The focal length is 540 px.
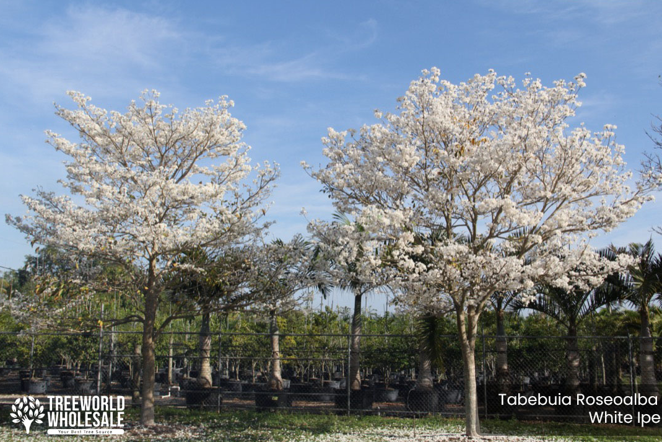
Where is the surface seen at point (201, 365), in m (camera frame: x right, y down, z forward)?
(-4.04, 4.51, 16.77)

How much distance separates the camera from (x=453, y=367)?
19992 millimetres

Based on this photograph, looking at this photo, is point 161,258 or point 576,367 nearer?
point 161,258

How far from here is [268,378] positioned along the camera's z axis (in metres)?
21.2

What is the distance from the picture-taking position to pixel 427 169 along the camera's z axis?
9.66m

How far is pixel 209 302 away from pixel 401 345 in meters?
11.8

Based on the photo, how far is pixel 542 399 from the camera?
14.1 metres

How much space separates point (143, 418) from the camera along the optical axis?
1100cm

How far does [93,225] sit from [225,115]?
3.38 meters

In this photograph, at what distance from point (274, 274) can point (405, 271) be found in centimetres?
301

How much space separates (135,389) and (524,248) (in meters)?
11.3

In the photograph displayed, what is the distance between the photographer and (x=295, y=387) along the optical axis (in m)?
18.1

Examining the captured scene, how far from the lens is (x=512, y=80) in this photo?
9.85 meters

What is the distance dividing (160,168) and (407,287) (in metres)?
5.28

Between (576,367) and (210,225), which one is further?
(576,367)

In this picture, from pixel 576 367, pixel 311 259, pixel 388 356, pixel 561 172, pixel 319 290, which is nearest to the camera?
pixel 561 172

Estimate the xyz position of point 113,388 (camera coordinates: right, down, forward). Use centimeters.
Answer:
(-748, 577, 1848)

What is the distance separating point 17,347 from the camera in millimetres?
25061

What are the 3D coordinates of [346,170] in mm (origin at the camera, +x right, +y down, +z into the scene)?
(278, -901, 9624)

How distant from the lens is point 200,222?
32.7 ft

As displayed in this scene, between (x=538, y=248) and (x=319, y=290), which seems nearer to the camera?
(x=538, y=248)

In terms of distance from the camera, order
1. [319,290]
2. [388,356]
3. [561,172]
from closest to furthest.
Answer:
[561,172], [319,290], [388,356]

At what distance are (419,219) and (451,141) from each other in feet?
4.95
